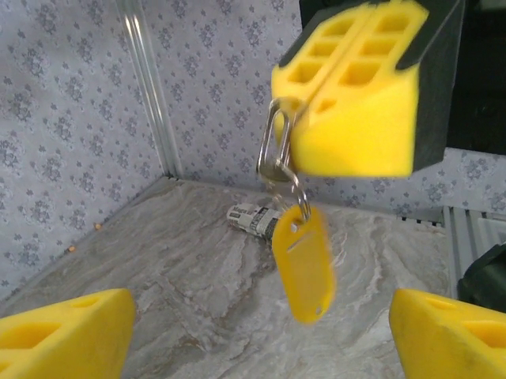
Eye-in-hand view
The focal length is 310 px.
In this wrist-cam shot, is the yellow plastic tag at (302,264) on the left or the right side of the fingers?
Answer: Right
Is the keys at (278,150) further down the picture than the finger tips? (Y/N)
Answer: N
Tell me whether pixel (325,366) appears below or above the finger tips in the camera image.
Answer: Below
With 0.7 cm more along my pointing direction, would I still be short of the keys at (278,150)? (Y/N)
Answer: Y
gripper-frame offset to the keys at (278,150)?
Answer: 0.5 cm right, 4.3 cm up, 1.7 cm forward
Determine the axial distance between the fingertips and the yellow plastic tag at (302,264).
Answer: 0.6 cm
